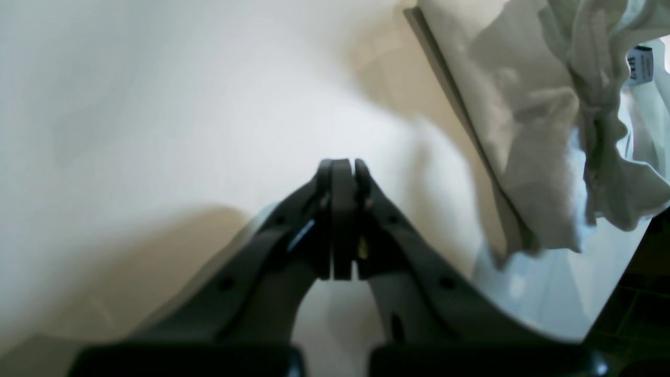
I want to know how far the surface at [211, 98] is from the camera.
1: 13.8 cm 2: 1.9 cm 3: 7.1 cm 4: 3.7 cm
1

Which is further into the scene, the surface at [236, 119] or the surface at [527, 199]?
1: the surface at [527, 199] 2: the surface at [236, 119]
1

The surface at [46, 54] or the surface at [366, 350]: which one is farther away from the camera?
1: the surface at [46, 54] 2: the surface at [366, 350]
2

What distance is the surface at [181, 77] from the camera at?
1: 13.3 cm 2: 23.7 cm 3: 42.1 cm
1

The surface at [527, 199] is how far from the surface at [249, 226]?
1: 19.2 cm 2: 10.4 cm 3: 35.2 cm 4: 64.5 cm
1

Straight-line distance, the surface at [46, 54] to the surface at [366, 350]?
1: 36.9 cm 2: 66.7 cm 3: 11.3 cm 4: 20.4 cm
4

